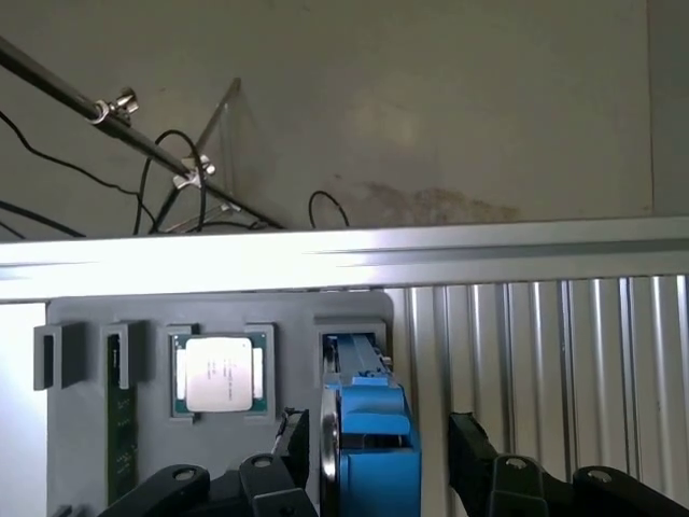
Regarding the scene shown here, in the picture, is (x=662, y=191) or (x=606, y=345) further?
(x=662, y=191)

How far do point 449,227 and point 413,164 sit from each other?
890mm

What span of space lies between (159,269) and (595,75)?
1.317 m

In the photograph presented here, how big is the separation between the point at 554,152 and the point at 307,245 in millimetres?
1097

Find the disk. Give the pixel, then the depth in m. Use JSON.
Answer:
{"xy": [369, 475], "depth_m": 0.104}

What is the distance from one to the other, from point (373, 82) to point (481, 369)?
1.016 m

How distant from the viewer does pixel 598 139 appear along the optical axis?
114.6 centimetres

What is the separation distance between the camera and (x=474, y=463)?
0.371ft

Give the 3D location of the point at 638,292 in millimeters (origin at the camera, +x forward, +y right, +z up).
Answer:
(273, 192, -19)

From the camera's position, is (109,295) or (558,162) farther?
(558,162)

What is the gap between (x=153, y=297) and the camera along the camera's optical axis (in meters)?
0.253

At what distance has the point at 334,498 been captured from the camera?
10.8cm

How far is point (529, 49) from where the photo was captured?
3.784ft

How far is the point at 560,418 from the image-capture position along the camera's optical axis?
0.269 m

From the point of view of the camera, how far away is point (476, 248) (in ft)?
0.883

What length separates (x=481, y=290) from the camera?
0.883 feet

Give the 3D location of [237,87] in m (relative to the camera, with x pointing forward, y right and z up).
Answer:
(1.102, -0.278, 0.459)

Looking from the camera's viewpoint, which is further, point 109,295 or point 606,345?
point 606,345
